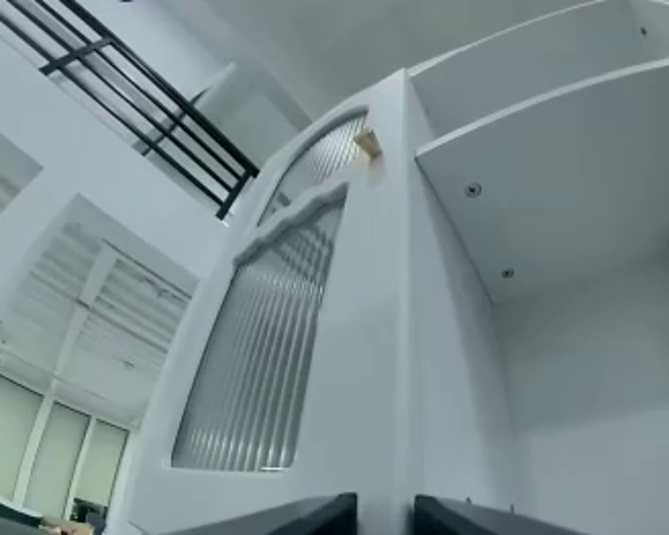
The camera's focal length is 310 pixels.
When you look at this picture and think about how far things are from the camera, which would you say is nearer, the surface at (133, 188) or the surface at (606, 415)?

surface at (606, 415)

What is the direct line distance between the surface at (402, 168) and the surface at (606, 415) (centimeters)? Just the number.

31.5

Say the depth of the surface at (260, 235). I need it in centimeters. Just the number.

36.5

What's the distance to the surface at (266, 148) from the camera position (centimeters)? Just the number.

429.1

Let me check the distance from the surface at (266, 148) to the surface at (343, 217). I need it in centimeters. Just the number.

445.0

